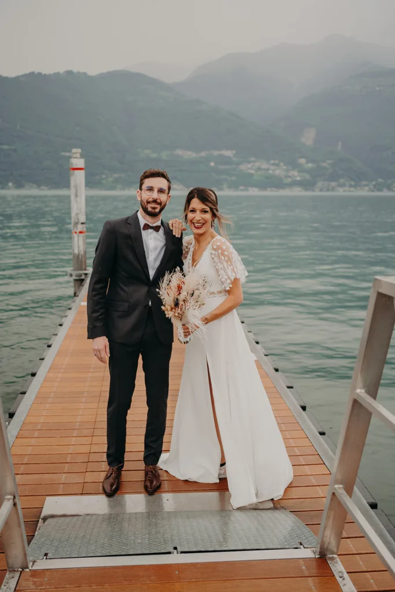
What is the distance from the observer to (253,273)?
2186 cm

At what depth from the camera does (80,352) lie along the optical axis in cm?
636

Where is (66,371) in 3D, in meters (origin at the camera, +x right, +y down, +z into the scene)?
(-1.31, 0.75, 5.65)

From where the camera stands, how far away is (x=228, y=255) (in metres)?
3.11

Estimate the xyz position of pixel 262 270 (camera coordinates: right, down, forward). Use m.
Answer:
(2.60, -1.03, 22.72)

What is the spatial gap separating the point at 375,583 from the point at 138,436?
2091mm

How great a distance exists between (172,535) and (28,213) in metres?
54.6

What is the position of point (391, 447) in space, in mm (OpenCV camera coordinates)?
(2197, 1710, 6391)

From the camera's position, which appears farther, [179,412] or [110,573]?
[179,412]

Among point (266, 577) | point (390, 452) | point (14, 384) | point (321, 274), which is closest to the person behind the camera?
point (266, 577)

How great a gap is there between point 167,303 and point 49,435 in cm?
174

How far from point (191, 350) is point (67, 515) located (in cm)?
111

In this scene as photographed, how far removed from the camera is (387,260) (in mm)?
27031

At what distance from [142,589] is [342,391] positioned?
633cm

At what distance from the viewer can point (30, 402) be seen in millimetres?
4652

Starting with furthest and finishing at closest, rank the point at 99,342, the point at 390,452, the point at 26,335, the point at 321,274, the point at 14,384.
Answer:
the point at 321,274 > the point at 26,335 > the point at 14,384 > the point at 390,452 > the point at 99,342

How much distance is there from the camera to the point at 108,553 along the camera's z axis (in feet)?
8.55

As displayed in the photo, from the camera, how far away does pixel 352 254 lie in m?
28.9

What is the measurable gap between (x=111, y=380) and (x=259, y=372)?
8.64ft

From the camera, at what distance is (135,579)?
7.93 feet

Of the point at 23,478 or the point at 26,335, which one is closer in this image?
the point at 23,478

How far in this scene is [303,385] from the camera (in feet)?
27.9

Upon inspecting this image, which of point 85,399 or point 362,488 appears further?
point 85,399
